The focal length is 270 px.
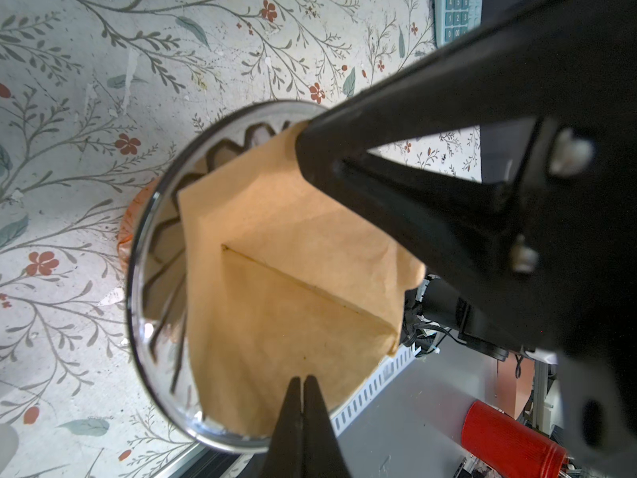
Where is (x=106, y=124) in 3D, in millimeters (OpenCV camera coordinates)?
(-142, -71, 170)

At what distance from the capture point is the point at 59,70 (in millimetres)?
154

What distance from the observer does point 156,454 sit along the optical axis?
0.212 meters

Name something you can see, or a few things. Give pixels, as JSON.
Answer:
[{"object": "clear glass dripper", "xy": [145, 248]}, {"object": "brown paper coffee filter", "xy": [292, 269]}]

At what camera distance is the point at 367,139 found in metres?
0.068

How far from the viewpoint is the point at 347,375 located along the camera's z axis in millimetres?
115

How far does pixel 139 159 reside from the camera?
184mm

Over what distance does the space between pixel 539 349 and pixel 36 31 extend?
0.268m

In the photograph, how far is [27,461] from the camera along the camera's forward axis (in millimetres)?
162

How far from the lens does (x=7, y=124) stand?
5.60 inches

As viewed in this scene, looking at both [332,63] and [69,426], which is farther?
[332,63]

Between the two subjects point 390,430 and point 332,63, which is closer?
point 332,63

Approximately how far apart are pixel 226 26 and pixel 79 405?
0.286 meters

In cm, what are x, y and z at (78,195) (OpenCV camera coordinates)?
(-15.6, -2.7, 16.5)

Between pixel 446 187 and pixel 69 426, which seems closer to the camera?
pixel 446 187

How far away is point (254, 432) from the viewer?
0.085 metres

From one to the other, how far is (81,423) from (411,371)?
1.404 feet

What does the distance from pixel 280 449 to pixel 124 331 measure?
0.605ft
